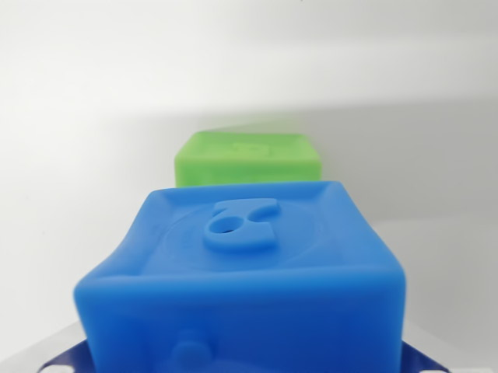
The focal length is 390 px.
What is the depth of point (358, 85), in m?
0.183
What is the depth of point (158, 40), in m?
0.177
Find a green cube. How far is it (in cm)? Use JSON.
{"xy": [247, 159], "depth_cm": 14.2}
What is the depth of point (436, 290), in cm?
21.3
